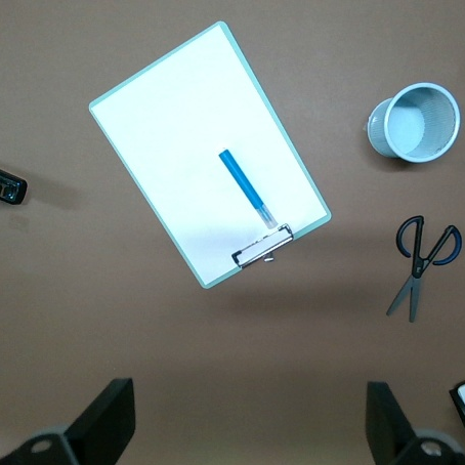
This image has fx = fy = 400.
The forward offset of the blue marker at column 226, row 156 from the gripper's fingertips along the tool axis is 40.5 centimeters.
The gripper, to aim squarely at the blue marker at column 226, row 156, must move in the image up.
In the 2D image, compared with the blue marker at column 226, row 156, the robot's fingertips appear lower.
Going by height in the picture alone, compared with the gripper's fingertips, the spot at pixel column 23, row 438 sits lower.
